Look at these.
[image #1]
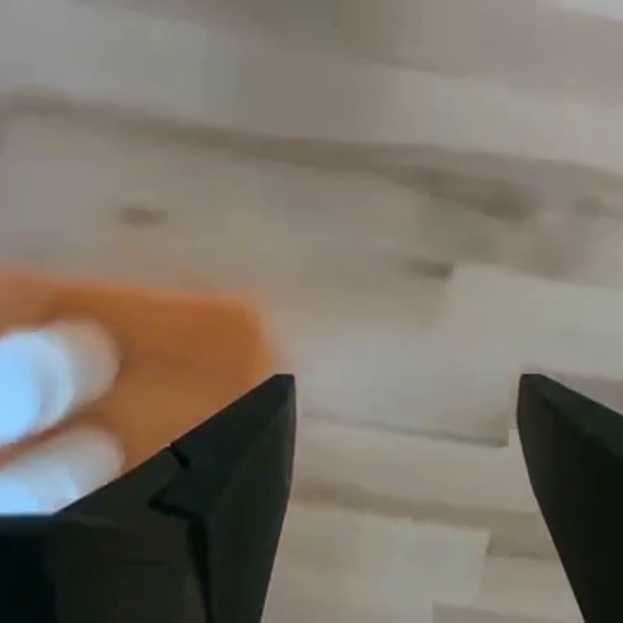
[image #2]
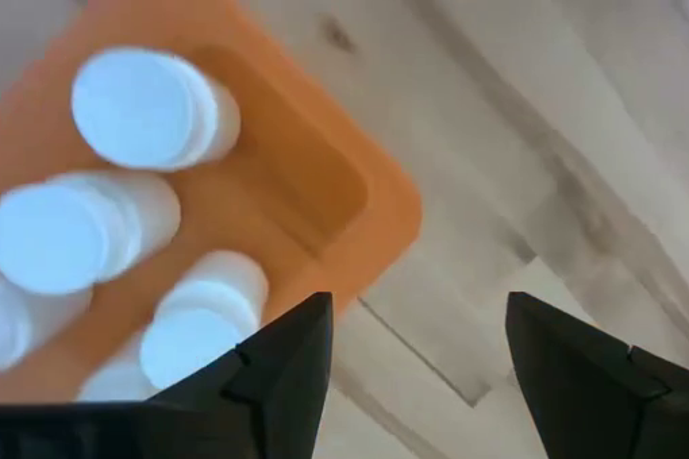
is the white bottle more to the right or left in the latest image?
left

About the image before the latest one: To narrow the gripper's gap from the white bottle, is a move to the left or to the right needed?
left

